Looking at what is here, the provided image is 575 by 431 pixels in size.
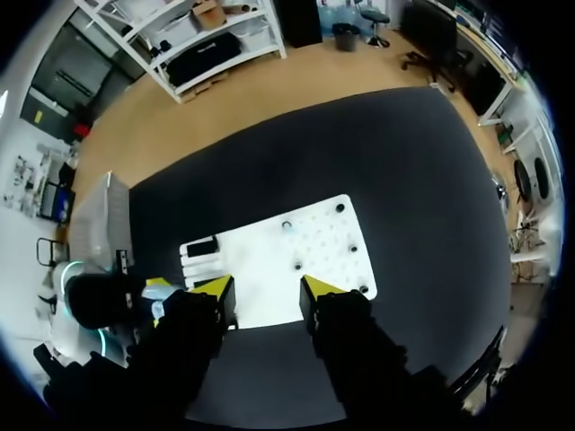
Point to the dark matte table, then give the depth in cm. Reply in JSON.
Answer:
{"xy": [404, 180], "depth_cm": 25.2}

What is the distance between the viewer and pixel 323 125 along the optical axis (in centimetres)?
30.7

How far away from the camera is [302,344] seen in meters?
0.233

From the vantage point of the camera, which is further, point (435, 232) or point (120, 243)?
point (120, 243)

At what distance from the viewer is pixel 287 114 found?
331mm

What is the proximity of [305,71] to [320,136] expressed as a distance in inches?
56.54

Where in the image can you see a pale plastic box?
[98,219]

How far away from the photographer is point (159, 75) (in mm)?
1191

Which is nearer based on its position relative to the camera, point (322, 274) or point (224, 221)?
point (322, 274)

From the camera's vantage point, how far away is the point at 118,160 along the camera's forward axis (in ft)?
5.506

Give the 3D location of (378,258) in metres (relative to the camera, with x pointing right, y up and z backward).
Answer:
(0.147, -0.069, -0.238)

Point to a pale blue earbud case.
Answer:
(159, 301)

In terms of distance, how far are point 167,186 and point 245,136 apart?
19.7 cm

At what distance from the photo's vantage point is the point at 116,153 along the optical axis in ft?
5.686

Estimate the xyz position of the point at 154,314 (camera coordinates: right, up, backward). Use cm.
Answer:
(-12.5, -10.8, -14.5)

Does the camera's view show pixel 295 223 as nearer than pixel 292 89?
Yes

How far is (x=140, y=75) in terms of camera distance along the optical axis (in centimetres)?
212.1

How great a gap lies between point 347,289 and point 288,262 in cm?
9.3

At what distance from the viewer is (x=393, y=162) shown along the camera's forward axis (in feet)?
0.859

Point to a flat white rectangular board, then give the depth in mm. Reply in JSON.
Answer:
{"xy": [314, 241], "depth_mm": 262}

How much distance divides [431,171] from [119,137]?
3003 millimetres
